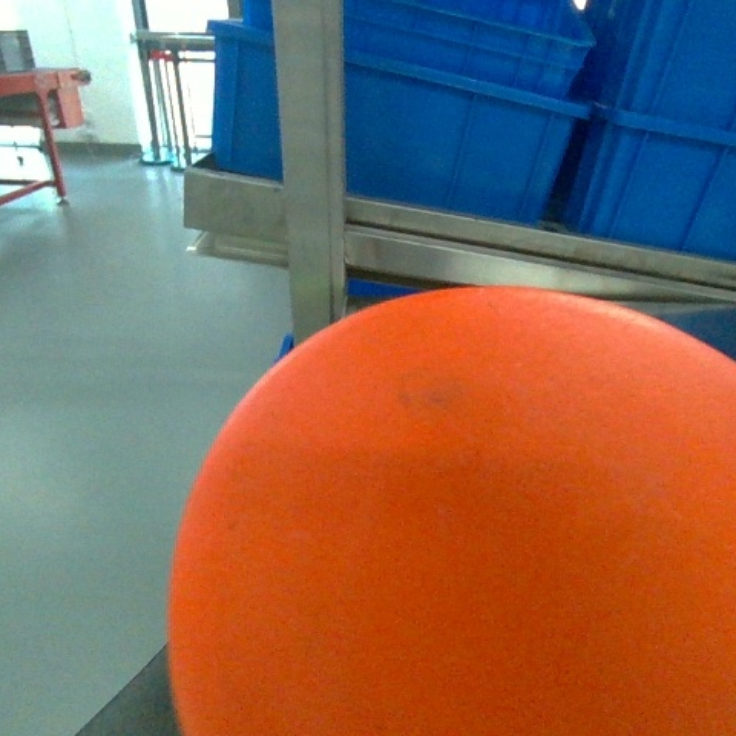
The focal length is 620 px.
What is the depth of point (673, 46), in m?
0.686
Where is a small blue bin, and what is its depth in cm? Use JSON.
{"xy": [666, 184], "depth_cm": 75.9}
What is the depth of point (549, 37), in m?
0.715
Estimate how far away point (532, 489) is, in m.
0.066
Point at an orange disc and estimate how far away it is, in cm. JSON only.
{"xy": [506, 512], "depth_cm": 6.5}
